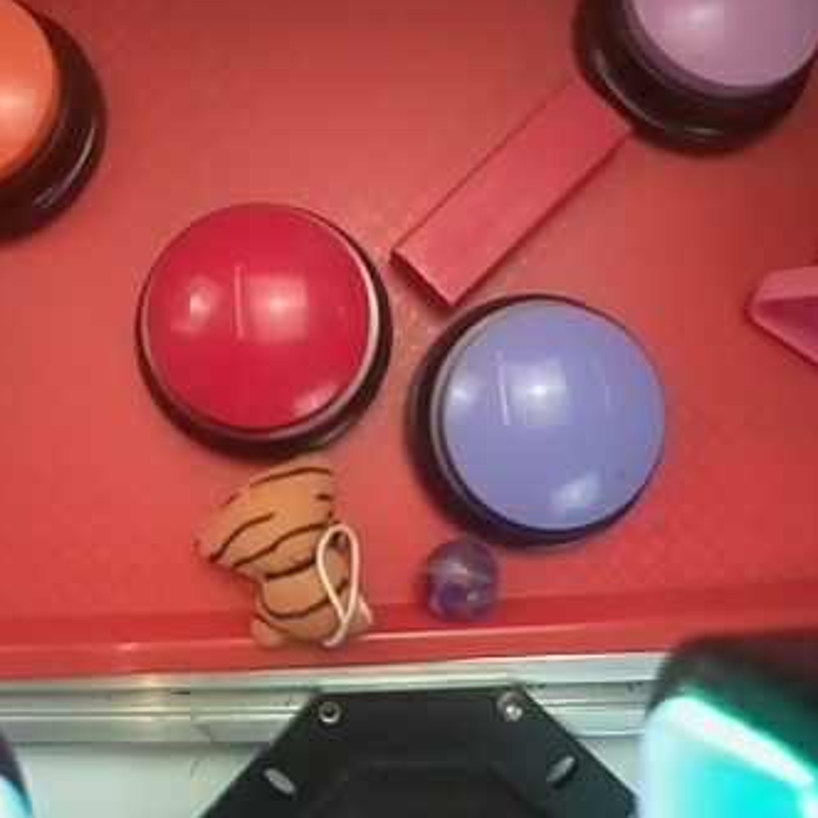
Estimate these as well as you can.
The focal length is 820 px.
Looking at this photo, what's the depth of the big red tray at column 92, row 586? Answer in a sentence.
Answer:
In camera coordinates, the big red tray at column 92, row 586 has a depth of 11 inches.
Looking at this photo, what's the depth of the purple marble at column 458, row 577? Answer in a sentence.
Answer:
In camera coordinates, the purple marble at column 458, row 577 has a depth of 11 inches.
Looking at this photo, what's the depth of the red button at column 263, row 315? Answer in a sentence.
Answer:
In camera coordinates, the red button at column 263, row 315 has a depth of 10 inches.
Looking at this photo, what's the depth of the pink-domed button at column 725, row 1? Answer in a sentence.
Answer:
In camera coordinates, the pink-domed button at column 725, row 1 has a depth of 10 inches.
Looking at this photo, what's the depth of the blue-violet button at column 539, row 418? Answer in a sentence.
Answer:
In camera coordinates, the blue-violet button at column 539, row 418 has a depth of 10 inches.
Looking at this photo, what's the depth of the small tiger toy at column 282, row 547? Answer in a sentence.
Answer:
In camera coordinates, the small tiger toy at column 282, row 547 has a depth of 10 inches.
